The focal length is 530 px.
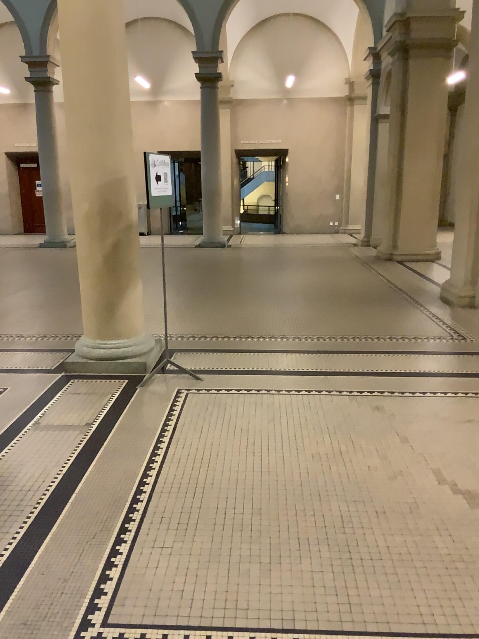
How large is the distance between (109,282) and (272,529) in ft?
8.98

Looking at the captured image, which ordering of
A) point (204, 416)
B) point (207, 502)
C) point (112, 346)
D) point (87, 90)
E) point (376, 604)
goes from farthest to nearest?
point (112, 346), point (87, 90), point (204, 416), point (207, 502), point (376, 604)

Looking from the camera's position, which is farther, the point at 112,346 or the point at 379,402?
the point at 112,346

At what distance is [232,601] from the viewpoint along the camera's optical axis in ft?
6.76

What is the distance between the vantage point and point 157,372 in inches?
175

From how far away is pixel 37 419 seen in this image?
12.0ft

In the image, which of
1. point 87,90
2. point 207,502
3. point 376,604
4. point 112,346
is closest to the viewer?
point 376,604

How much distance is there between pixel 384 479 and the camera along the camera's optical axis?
2879 millimetres

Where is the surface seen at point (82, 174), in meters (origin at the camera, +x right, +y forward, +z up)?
(-1.26, 4.26, 1.11)

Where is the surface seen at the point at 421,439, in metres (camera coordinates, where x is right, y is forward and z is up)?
(1.15, 3.32, -0.80)

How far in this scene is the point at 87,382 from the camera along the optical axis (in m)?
4.32

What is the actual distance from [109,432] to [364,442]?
64.2 inches

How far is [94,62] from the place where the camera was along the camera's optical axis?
4.10 m

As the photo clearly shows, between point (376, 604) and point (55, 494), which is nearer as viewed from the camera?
point (376, 604)

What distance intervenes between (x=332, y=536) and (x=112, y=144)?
3368mm

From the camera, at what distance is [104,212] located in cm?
437

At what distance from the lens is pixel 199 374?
4.41 meters

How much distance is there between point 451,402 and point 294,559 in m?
2.11

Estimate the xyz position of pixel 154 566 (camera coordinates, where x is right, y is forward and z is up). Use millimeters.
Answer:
(-357, 2252, -1081)

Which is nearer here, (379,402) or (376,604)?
(376,604)

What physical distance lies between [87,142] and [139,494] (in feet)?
9.18

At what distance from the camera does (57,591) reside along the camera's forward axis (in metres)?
2.12

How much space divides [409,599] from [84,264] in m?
3.40
